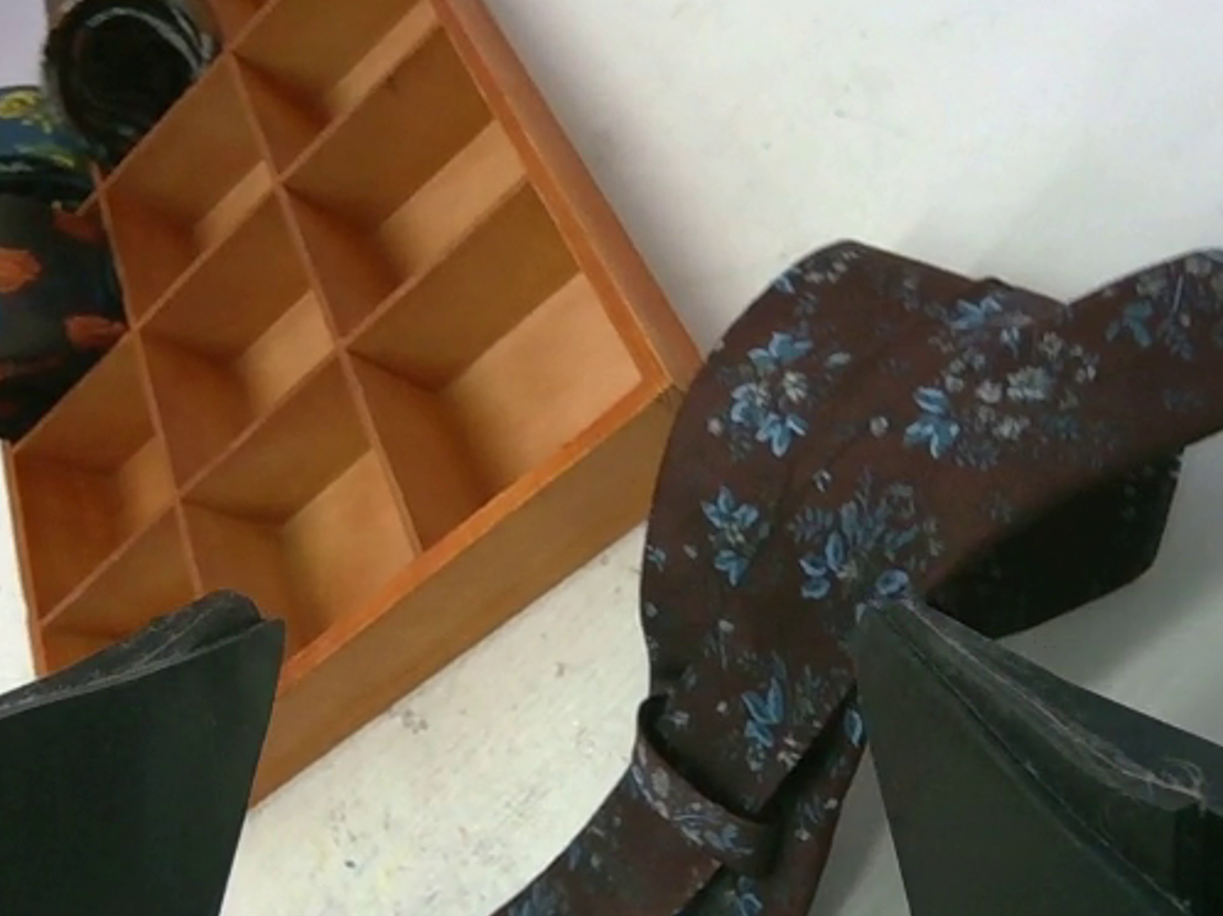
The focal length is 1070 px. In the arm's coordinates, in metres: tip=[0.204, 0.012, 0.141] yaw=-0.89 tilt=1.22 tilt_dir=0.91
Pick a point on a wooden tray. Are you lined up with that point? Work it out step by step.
Wooden tray: pixel (428, 219)
Where the gripper would land if lowered straight down: (789, 675)
Error right in the picture ≈ -0.154 m
Error up in the picture ≈ 0.182 m
Picture right, in the arm's axes = (cos(yaw), sin(yaw)) = (cos(-0.89), sin(-0.89)) = (0.629, -0.777)
Picture up, in the arm's axes = (-sin(yaw), cos(yaw)) = (0.777, 0.629)
Move = error right · picture right + error up · picture up = -0.154 · (0.629, -0.777) + 0.182 · (0.777, 0.629) = (0.045, 0.234) m
Target = tip + move = (0.204, 0.012) + (0.045, 0.234) = (0.249, 0.246) m
Distance to move = √(0.045² + 0.234²) = 0.238 m
Lined up (within 0.02 m)? 0.238 ≥ 0.02, so no
